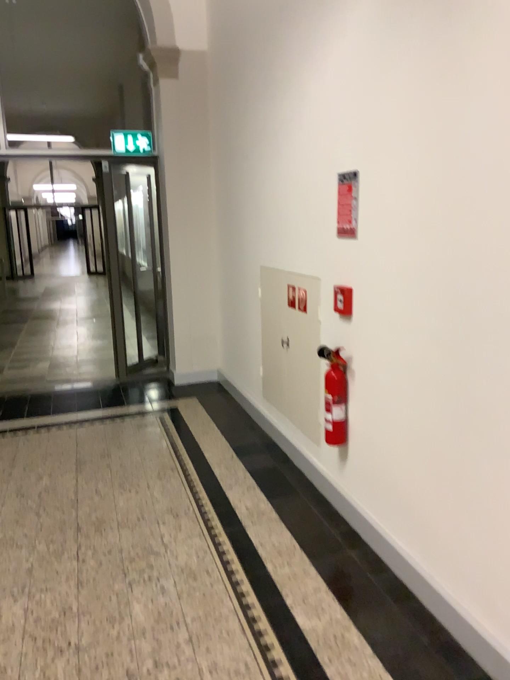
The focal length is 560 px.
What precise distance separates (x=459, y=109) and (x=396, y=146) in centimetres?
40

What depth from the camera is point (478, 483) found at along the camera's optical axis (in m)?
1.92

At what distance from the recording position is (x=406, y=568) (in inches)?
94.1

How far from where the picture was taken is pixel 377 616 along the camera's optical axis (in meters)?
2.22

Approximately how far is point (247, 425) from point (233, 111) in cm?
249

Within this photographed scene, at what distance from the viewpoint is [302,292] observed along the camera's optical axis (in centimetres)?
331

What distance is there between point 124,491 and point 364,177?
87.6 inches

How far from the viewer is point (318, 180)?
2.98 meters

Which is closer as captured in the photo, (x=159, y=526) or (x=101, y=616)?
(x=101, y=616)

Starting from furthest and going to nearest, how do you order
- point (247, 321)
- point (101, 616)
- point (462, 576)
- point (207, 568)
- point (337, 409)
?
point (247, 321) → point (337, 409) → point (207, 568) → point (101, 616) → point (462, 576)

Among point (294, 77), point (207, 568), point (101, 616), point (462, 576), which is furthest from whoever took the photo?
point (294, 77)

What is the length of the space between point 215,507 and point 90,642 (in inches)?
43.3

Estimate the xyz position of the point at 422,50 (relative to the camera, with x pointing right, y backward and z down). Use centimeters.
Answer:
(61, -202, -101)

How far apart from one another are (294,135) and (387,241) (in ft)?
3.91

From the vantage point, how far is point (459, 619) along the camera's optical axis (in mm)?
2025

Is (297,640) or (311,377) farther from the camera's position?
(311,377)

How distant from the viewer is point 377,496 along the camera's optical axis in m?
2.63

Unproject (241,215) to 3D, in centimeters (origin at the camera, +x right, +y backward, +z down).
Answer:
(-10, -452, -94)

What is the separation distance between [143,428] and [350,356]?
2.22 meters

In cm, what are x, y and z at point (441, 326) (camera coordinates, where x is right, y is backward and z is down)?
(69, -206, -2)

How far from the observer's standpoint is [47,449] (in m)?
4.04

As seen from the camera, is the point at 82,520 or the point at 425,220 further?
the point at 82,520

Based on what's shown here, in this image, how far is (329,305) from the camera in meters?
2.96
